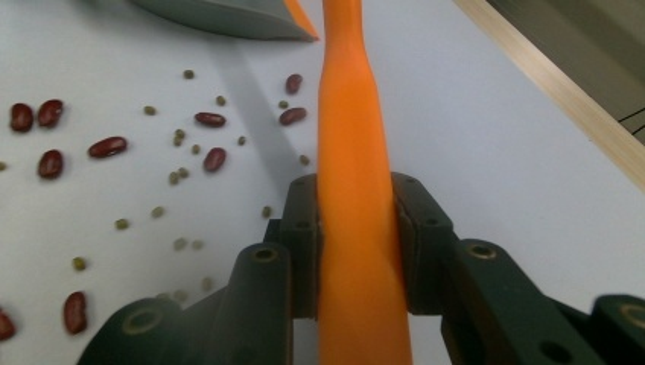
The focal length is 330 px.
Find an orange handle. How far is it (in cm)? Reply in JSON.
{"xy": [361, 300], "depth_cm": 7.4}
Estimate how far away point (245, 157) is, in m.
0.17
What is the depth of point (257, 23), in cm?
21.4
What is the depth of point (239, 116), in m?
0.18
